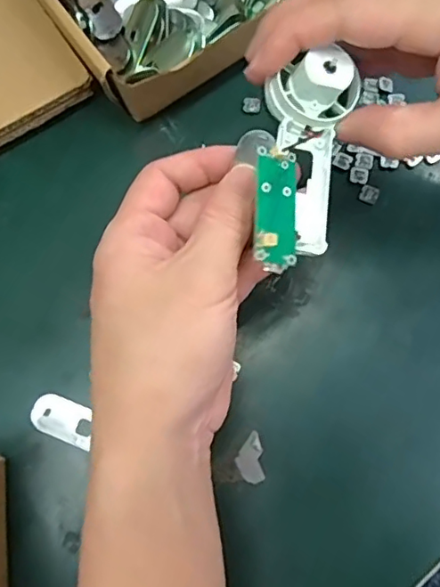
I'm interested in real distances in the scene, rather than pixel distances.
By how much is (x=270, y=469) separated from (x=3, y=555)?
0.13m

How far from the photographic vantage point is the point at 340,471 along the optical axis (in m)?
0.29

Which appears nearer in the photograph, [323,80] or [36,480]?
[323,80]

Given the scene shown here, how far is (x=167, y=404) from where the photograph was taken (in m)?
0.21

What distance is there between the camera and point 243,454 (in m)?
0.29

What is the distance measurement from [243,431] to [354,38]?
0.19 metres

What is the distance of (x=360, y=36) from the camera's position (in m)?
0.21

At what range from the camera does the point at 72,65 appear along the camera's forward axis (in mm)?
320

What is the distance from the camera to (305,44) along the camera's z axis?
0.21 meters

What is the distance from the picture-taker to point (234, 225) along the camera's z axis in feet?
0.74

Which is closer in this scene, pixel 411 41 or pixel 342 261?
pixel 411 41

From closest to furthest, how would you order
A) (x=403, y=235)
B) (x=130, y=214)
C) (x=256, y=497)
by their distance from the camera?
(x=130, y=214) → (x=256, y=497) → (x=403, y=235)

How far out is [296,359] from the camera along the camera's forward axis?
30.1 centimetres

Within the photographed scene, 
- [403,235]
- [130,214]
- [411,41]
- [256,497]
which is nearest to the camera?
[411,41]

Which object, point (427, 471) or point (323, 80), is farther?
point (427, 471)

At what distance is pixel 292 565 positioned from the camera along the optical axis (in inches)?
11.02

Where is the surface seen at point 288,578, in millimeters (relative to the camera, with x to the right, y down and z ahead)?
(32, 131, 279)

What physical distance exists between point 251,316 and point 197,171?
0.09 m

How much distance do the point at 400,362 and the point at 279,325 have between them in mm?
66

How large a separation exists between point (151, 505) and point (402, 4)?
206mm

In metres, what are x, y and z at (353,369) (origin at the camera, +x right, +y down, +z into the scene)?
(0.070, 0.039, 0.300)

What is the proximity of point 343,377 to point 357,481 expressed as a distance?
50mm

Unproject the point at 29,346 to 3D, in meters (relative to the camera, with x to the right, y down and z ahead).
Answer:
(-0.100, 0.027, 0.300)
